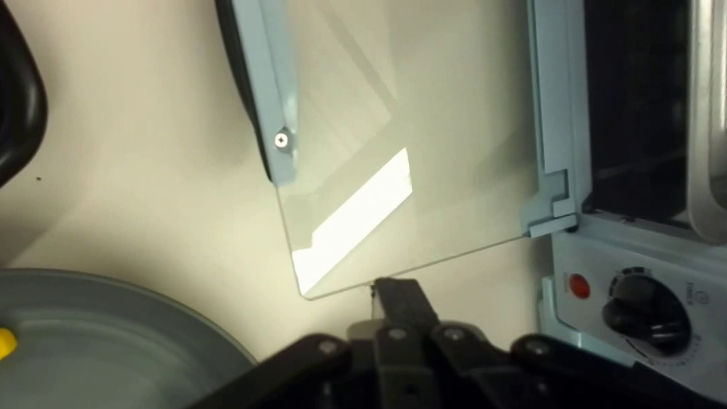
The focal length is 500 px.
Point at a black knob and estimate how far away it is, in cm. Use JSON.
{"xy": [647, 314], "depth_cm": 21.8}
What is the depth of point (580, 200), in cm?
25.2
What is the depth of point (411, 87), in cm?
26.5
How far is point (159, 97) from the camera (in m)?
0.235
